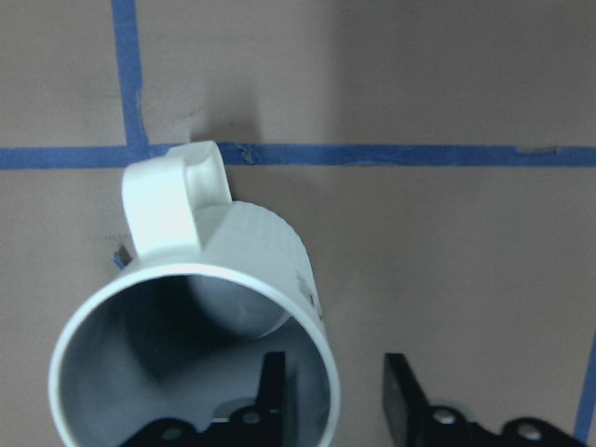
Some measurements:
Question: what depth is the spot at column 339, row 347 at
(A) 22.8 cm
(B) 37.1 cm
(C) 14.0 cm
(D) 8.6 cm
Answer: A

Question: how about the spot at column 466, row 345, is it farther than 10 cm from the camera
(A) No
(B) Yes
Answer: B

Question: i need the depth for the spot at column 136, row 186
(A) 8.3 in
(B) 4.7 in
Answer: B

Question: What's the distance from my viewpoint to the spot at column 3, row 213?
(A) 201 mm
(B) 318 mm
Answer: A

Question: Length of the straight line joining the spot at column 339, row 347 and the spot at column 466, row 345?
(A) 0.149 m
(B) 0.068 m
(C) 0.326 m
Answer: B

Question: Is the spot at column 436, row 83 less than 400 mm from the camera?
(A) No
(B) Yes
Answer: B

